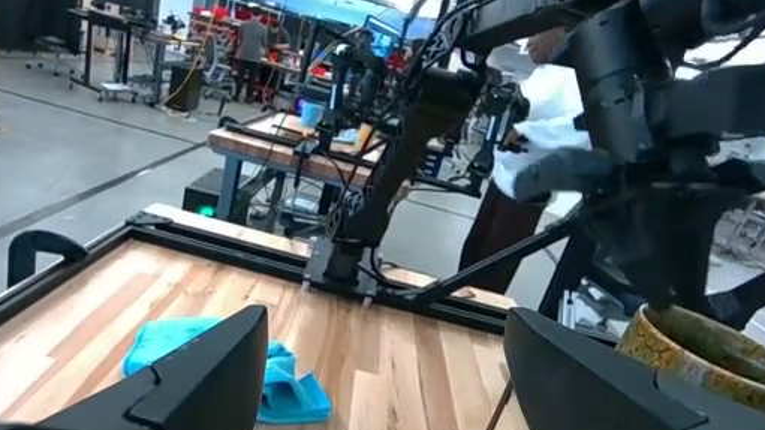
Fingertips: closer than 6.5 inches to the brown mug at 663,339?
No
